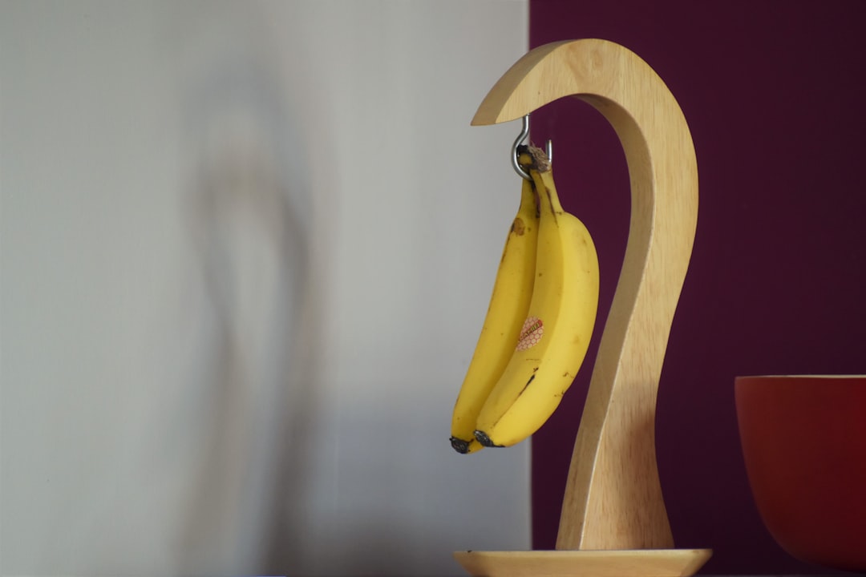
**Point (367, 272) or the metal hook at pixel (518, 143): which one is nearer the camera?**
the metal hook at pixel (518, 143)

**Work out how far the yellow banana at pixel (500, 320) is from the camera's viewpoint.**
85.2cm

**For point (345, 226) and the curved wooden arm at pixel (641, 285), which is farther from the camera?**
point (345, 226)

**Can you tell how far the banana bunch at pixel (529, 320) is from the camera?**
81.5cm

